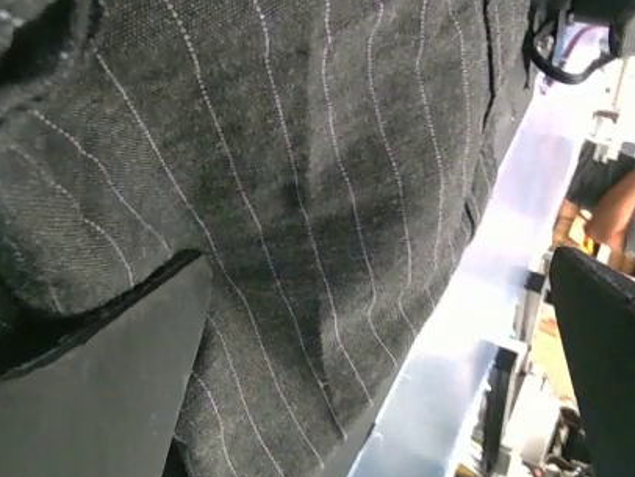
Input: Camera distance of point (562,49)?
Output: 434 mm.
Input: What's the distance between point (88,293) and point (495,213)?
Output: 391 mm.
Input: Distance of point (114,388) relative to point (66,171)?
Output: 37 mm.
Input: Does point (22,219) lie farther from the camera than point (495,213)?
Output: No.
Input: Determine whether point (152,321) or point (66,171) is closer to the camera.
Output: Point (66,171).
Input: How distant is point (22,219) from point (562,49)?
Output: 432 mm.
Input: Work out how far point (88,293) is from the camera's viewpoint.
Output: 106 mm.
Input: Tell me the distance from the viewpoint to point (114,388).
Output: 108 mm.
